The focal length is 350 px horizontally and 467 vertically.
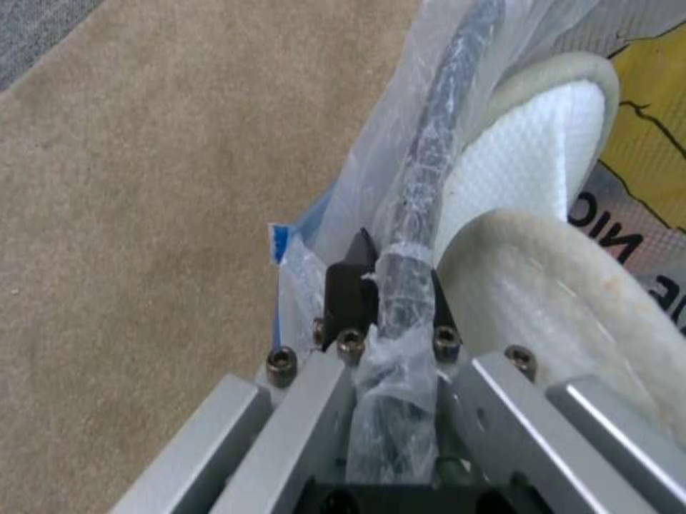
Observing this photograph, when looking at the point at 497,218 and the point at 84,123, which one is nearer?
the point at 497,218

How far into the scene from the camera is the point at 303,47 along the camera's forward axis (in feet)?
1.60

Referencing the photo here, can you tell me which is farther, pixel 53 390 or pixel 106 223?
pixel 106 223

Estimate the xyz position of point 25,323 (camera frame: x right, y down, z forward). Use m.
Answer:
(-0.299, 0.046, 0.328)

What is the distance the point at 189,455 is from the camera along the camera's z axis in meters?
0.07

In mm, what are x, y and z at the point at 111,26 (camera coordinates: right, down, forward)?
(-294, -222, 443)

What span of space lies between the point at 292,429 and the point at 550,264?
0.11m

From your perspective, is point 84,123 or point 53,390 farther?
point 84,123

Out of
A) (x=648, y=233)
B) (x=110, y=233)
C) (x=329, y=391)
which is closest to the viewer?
(x=329, y=391)

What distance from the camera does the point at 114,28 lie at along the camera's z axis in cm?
44.3

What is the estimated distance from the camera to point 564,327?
0.12 metres

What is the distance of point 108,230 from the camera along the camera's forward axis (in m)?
0.37

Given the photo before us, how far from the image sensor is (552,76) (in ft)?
0.47

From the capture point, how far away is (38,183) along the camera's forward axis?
1.207ft

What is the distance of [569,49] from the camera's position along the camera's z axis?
5.80 inches

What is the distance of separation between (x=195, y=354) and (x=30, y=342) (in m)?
0.15

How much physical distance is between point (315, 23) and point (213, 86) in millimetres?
166

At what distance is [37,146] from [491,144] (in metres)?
0.46

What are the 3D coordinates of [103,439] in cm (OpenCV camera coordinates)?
(-21.4, 12.2, 31.1)

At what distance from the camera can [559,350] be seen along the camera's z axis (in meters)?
0.12

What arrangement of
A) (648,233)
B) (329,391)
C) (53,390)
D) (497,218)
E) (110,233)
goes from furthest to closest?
(110,233)
(53,390)
(648,233)
(497,218)
(329,391)

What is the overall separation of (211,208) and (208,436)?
35.0 centimetres

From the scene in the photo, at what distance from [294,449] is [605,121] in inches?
7.20
